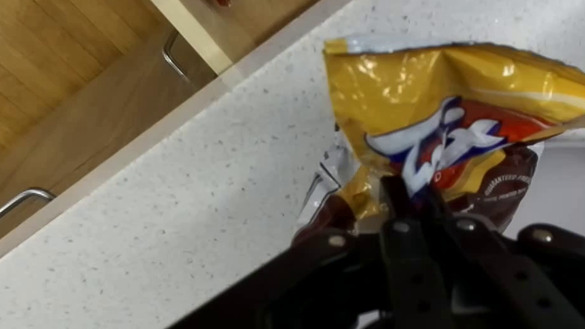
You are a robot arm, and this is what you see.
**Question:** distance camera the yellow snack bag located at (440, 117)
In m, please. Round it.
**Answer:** 0.14 m

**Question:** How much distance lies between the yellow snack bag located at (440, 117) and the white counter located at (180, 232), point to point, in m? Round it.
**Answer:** 0.18 m

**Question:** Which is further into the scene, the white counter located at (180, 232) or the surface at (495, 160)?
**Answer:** the white counter located at (180, 232)

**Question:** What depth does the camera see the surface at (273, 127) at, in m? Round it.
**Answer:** 0.24 m

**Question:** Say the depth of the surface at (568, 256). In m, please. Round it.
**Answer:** 0.11 m

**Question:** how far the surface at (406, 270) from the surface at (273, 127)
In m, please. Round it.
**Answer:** 0.15 m

